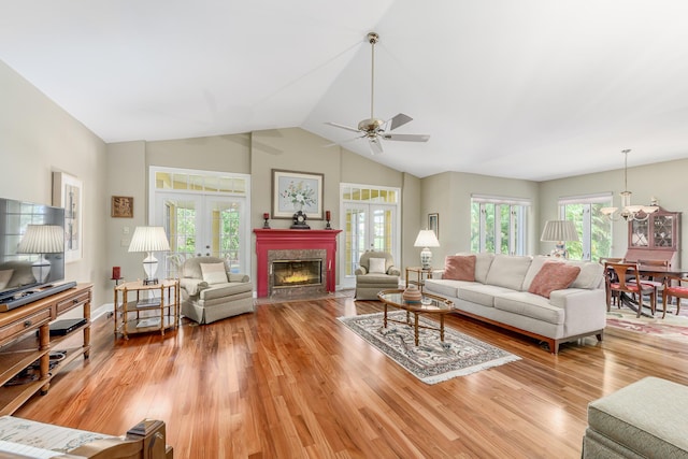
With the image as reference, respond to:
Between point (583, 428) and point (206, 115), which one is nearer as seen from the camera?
point (583, 428)

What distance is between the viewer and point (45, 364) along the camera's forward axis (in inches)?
87.7

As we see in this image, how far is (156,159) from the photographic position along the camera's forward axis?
5039mm

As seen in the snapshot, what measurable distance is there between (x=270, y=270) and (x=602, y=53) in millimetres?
5367

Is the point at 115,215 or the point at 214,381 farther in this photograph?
the point at 115,215

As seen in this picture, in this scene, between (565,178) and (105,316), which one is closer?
(105,316)

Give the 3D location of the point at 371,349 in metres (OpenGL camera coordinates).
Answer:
(0.29, -1.26, -3.14)

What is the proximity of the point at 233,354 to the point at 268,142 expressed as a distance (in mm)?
4006

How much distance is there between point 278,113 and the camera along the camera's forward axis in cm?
500

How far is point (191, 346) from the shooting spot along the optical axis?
3.20 m

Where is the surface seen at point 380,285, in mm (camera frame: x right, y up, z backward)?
(638, -991, -5305)

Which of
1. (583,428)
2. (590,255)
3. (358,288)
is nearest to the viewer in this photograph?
(583,428)

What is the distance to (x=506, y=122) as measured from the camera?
4.34 metres

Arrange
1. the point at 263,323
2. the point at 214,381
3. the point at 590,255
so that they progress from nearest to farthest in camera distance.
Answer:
the point at 214,381 → the point at 263,323 → the point at 590,255

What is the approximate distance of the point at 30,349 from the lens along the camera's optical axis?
221 centimetres

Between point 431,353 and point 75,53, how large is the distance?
4164 mm

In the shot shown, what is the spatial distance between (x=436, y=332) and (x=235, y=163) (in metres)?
4.46

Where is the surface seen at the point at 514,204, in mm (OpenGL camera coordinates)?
(4173, 606, -7328)

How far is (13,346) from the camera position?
88.7 inches

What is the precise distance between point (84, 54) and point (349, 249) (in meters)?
5.10

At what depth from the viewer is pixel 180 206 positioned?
525cm

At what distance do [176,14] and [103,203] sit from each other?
11.5 feet

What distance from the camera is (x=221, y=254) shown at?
5512 mm
